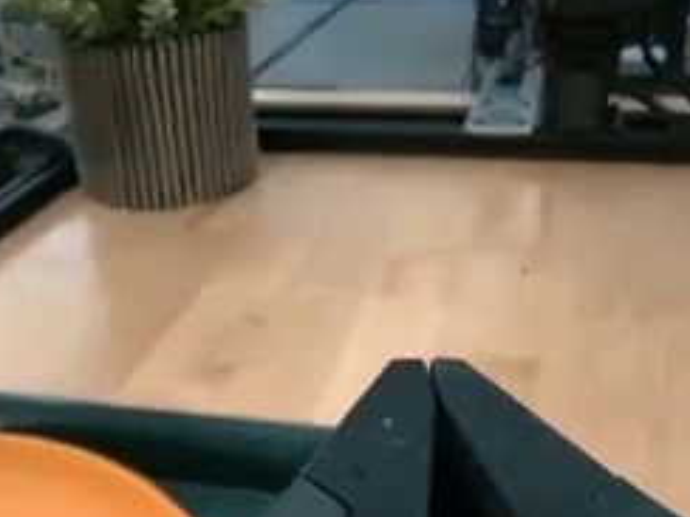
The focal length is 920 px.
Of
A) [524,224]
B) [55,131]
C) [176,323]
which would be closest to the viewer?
[176,323]

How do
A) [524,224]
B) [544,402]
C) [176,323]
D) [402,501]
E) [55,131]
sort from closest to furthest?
1. [402,501]
2. [544,402]
3. [176,323]
4. [524,224]
5. [55,131]

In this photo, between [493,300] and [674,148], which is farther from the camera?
[674,148]

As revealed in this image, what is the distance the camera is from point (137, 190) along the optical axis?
63.9 centimetres

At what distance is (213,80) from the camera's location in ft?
2.043

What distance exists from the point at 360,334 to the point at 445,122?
32.9cm

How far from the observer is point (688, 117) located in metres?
0.711

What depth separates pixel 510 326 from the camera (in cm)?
47.3

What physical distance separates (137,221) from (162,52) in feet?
0.380

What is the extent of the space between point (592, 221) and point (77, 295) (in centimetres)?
32.3

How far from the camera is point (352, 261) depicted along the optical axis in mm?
550

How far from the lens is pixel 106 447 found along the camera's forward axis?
0.371m

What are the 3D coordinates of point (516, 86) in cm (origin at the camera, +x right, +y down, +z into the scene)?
(14.6, -14.7, 78.4)

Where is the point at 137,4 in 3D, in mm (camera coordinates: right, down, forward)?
(-131, -160, 575)

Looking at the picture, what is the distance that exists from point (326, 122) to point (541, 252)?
0.885 feet

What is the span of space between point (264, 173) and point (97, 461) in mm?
398

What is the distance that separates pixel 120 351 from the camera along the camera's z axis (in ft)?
1.532

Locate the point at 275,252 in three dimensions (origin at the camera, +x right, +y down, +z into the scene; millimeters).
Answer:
(-43, -3, 568)

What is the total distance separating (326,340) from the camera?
1.533 ft

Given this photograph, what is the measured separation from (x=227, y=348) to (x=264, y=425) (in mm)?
108

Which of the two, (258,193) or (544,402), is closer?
(544,402)

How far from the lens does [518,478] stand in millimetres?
75
